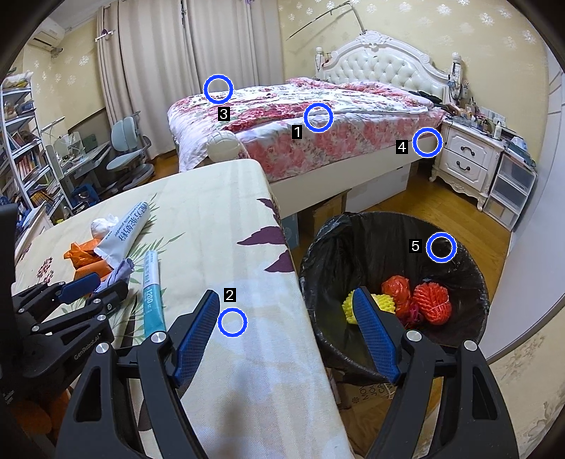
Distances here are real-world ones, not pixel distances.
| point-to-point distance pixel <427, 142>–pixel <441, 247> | 138 centimeters |
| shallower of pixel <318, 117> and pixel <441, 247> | Pixel <441, 247> |
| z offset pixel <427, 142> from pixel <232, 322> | 105 centimeters |
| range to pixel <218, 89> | 230 centimeters |
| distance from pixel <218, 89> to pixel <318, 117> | 241 centimeters |
